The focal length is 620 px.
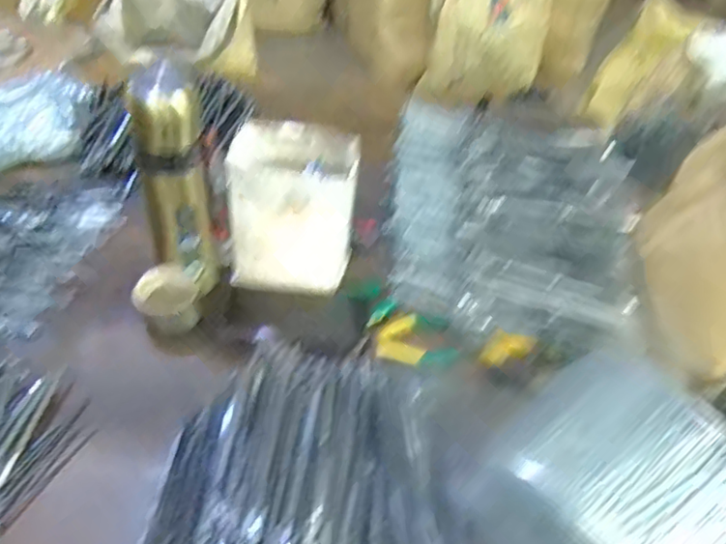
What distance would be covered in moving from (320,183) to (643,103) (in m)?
1.221

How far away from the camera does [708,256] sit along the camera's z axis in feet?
3.467

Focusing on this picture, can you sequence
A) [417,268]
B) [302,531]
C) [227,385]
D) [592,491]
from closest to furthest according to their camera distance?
[302,531]
[592,491]
[227,385]
[417,268]

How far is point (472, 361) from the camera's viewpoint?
2.082 feet

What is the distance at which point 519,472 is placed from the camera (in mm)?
472

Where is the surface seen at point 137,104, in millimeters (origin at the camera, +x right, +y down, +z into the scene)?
(-194, -142, 532)

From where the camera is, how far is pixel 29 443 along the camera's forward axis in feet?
1.708

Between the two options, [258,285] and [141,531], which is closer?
[141,531]

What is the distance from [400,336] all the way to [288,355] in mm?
121

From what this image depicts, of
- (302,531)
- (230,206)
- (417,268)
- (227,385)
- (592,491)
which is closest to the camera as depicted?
(302,531)

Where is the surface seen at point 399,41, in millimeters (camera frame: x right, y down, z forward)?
(128, -830, 2301)

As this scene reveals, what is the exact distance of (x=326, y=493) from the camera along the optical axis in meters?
0.452

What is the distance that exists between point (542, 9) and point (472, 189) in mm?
1705

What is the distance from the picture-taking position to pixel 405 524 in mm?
451

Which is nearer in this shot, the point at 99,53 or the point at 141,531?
the point at 141,531

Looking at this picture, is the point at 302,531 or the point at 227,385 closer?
the point at 302,531

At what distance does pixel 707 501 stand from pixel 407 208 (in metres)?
0.402

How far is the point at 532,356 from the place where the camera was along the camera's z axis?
0.637m

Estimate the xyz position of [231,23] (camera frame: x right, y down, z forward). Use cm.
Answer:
(-28.6, -53.2, 135.8)

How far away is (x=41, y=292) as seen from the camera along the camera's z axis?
63.0 centimetres

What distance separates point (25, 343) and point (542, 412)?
49.2 centimetres

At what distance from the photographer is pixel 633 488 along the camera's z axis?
0.467 metres

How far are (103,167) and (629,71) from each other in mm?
1384
